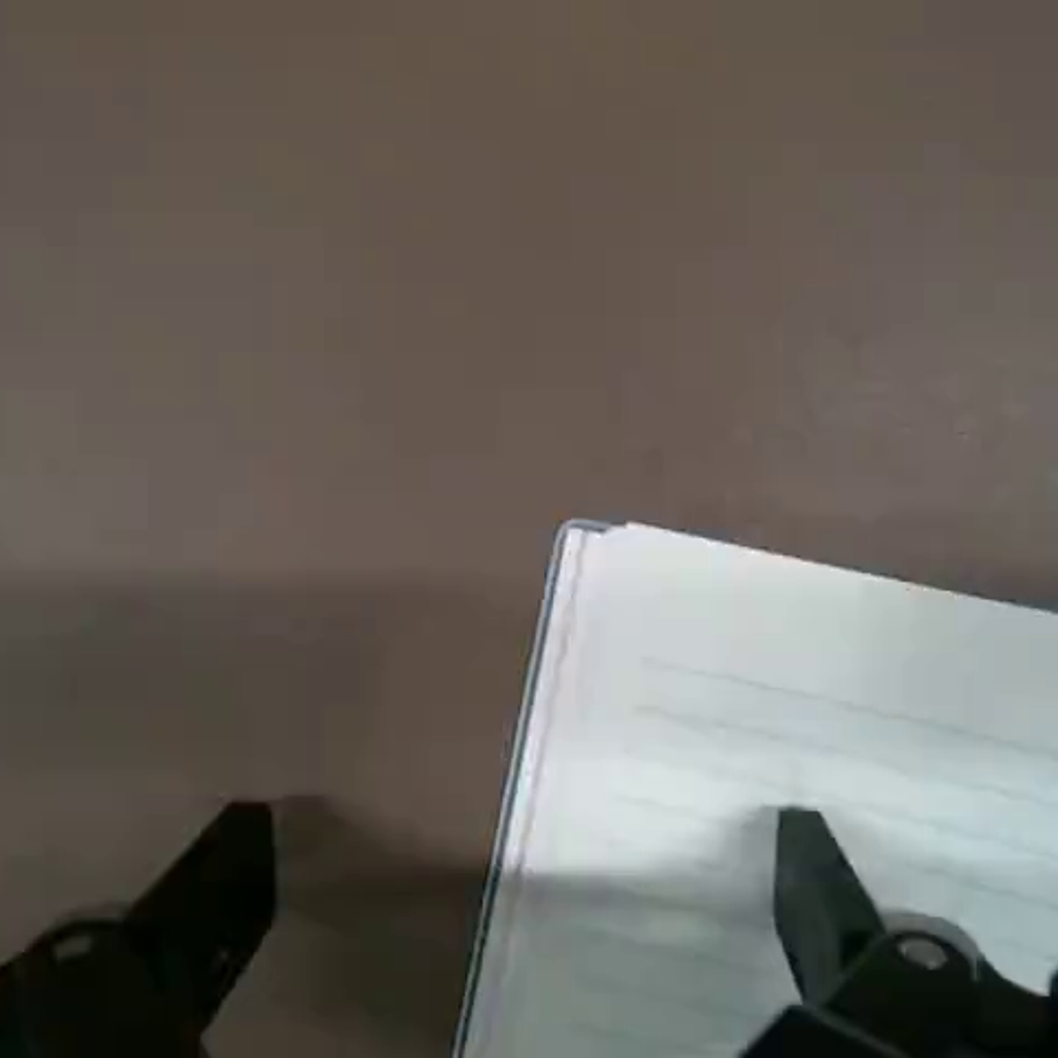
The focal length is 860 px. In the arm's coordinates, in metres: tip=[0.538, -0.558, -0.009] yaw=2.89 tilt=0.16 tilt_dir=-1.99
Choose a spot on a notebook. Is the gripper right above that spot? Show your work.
Notebook: at (1043, 781)
Where the gripper would land: (529, 818)
Error right in the image ≈ 0.086 m
Error up in the image ≈ 0.010 m
Image right, in the arm's axes = (cos(yaw), sin(yaw)) = (cos(2.89), sin(2.89)) = (-0.969, 0.249)
Image up, in the arm's axes = (-sin(yaw), cos(yaw)) = (-0.249, -0.969)
Move = error right · image right + error up · image up = 0.086 · (-0.969, 0.249) + 0.010 · (-0.249, -0.969) = (-0.086, 0.012) m
New position = tip + move = (0.538, -0.558) + (-0.086, 0.012) = (0.452, -0.546) m
Length of the move = √((-0.086)² + 0.012²) = 0.087 m
Lined up (within 0.02 m)? 0.087 ≥ 0.02, so no
